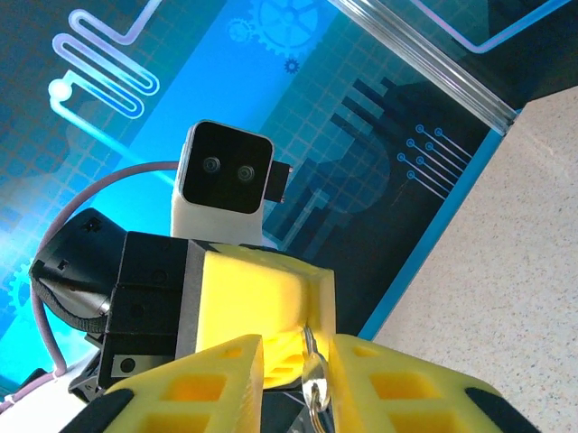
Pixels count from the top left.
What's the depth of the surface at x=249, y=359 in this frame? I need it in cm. Its depth is about 7.6cm.
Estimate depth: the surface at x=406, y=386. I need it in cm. It's about 7.1cm away.
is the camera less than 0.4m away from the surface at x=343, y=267 Nope
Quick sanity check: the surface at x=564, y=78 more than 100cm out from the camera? Nope
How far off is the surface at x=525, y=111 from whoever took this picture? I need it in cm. I'd estimate 68.3cm.
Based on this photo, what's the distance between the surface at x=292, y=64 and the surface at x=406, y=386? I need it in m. 0.733m or so.
